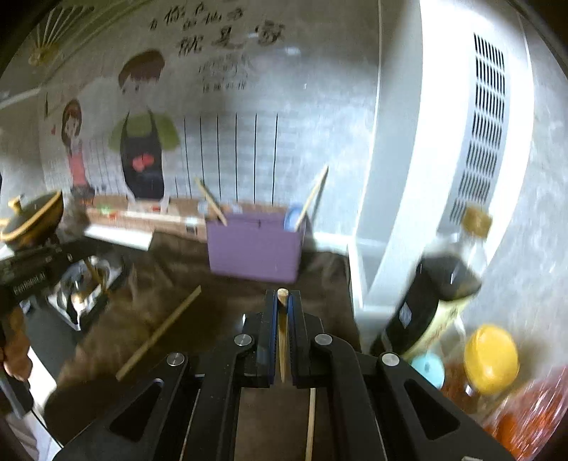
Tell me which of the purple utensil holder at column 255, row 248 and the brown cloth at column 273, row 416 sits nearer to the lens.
The brown cloth

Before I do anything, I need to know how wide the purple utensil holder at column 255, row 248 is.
180 millimetres

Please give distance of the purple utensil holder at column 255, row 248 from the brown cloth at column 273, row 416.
283 millimetres

